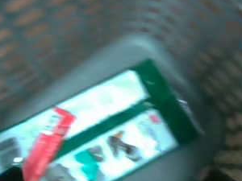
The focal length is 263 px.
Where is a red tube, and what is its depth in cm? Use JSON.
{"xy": [43, 145], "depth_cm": 35.8}
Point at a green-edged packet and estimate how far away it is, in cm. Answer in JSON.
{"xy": [118, 129], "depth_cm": 37.1}
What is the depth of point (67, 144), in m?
0.36
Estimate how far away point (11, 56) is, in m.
0.28
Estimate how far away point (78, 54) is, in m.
0.37
